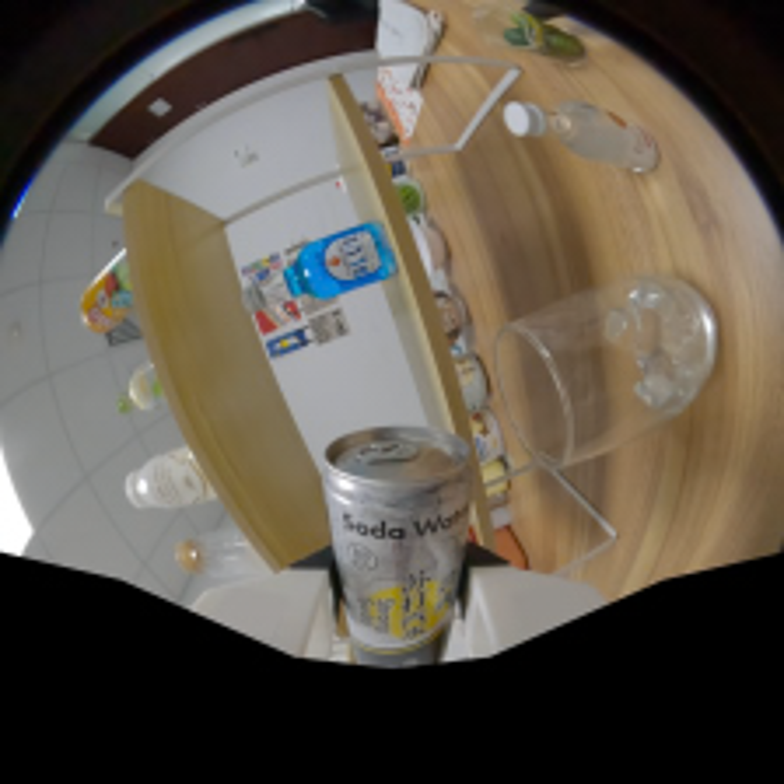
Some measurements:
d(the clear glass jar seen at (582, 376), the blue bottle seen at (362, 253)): 13.3 cm.
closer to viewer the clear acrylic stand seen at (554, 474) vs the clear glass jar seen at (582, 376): The clear glass jar.
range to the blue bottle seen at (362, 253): 16.1 cm.
